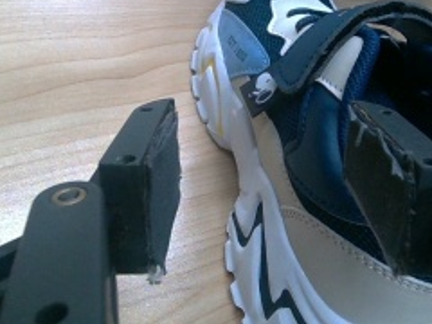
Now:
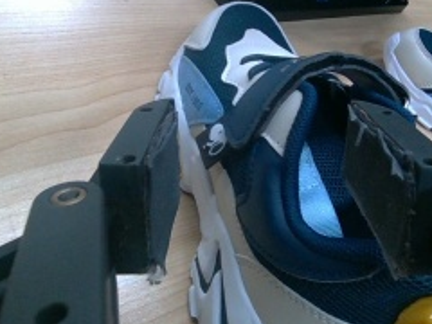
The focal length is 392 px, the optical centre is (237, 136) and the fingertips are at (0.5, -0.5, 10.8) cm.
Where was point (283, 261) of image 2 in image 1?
[338, 209]
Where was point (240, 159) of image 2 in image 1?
[289, 107]
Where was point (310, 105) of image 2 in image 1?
[373, 47]
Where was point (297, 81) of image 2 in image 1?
[356, 27]
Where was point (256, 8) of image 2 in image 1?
out of view
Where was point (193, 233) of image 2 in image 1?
[230, 189]
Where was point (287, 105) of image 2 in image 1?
[345, 49]
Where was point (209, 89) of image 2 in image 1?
[255, 40]
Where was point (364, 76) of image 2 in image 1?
[423, 29]
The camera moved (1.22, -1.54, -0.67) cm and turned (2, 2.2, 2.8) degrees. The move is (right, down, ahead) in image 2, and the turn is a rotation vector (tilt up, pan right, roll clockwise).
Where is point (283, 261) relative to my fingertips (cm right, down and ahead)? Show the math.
In image 1: (338, 209)
Lens distortion: small
With the camera's turn undone = (338, 209) rotated by (-2, -2.2, -2.8) degrees = (326, 218)
Parallax in x = 326 − 283 = 43 px
Pixels from centre = 326 − 237 = 89 px
Depth = (focal length × move right − pixels from centre × move ahead) ÷ parallax = (392 × 1.22 − 89 × (-0.67)) ÷ 43 = (478.24 − (-59.63)) ÷ 43 = 537.87 ÷ 43 = 12.5 cm
Right of the camera = (x − centre x) × depth ÷ focal length = (283 − 237) × 12.5 ÷ 392 = 1.5 cm
Down from the camera = (y − centre y) × depth ÷ focal length = (261 − 136) × 12.5 ÷ 392 = 4.0 cm
From the fingertips = (right, down, depth) − fingertips = (1.5, 4.0, 12.5) − (0.5, -0.5, 10.8) = (1.0, 4.5, 1.7) cm
Is that point where the fingertips would close? no
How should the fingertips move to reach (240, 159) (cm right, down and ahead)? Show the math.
In image 1: (289, 107)
Lens distortion: small
With the camera's turn undone = (289, 107) rotated by (-2, -2.2, -2.8) degrees = (273, 119)
Parallax in y = 119 − 159 = -40 px
Pixels from centre = 119 − 136 = -17 px
Depth = (focal length × move down − pixels from centre × move ahead) ÷ parallax = (392 × (-1.54) − (-17) × (-0.67)) ÷ (-40) = (-603.68 − 11.39) ÷ (-40) = -615.07 ÷ (-40) = 15.4 cm
Right of the camera = (x − centre x) × depth ÷ focal length = (240 − 237) × 15.4 ÷ 392 = 0.1 cm
Down from the camera = (y − centre y) × depth ÷ focal length = (159 − 136) × 15.4 ÷ 392 = 0.9 cm
From the fingertips = (right, down, depth) − fingertips = (0.1, 0.9, 15.4) − (0.5, -0.5, 10.8) = (-0.4, 1.4, 4.6) cm
Is that point where the fingertips would close? no
